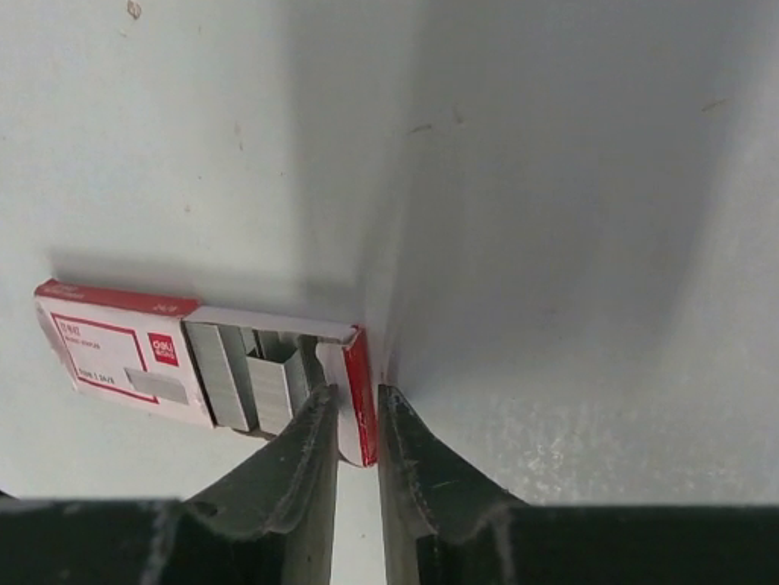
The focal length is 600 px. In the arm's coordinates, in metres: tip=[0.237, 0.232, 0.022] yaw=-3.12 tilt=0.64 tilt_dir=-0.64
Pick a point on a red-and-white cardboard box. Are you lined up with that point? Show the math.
Red-and-white cardboard box: at (117, 339)
Spot straight below the gripper: (357, 394)
Gap right in the picture ≈ -0.079 m
Gap up in the picture ≈ -0.002 m
Picture right, in the arm's axes = (cos(yaw), sin(yaw)) = (cos(-3.12), sin(-3.12)) = (-1.000, -0.022)
Picture up, in the arm's axes = (-sin(yaw), cos(yaw)) = (0.022, -1.000)
Move = gap right × picture right + gap up × picture up = -0.079 × (-1.000, -0.022) + (-0.002) × (0.022, -1.000) = (0.079, 0.004) m
New position = tip + move = (0.237, 0.232) + (0.079, 0.004) = (0.316, 0.236) m
Length of the move = √(0.079² + 0.004²) = 0.079 m
Lined up (within 0.02 m)? 0.079 ≥ 0.02, so no
